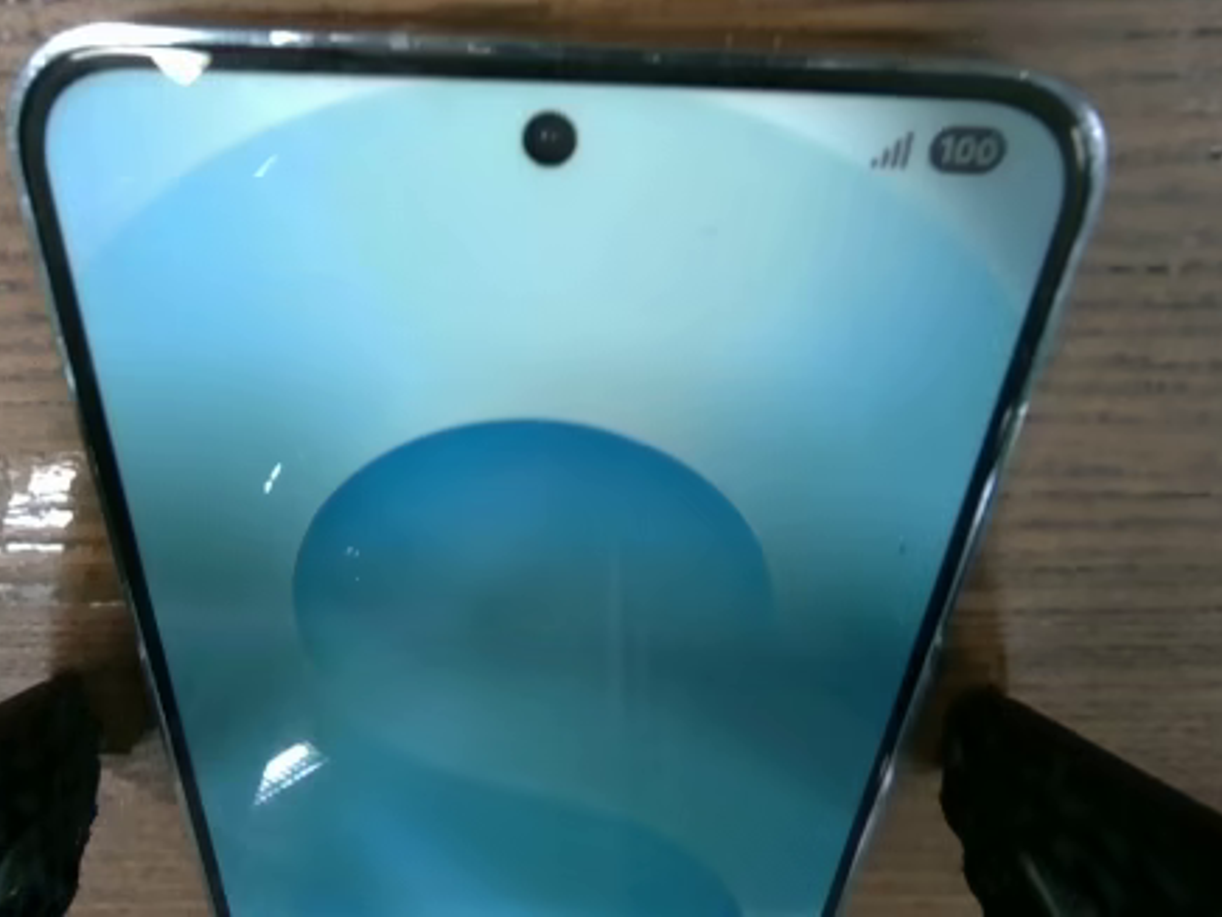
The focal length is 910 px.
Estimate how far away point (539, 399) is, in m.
0.070
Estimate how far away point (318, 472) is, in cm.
7.3
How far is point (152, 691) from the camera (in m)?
0.087
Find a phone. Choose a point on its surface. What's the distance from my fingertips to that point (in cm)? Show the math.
Where the fingertips would meet: pixel (530, 736), depth ≈ 9.5 cm
Phone: pixel (553, 326), depth ≈ 6.7 cm
Forward = object depth - fingertip depth = 6.7 - 9.5 = -2.8 cm
Right of the fingertips ≈ 0.2 cm
Down from the fingertips ≈ -4.0 cm
Distance = √(forward² + right² + down²) = √((-2.8)² + 0.2² + (-4.0)²) = 4.9 cm
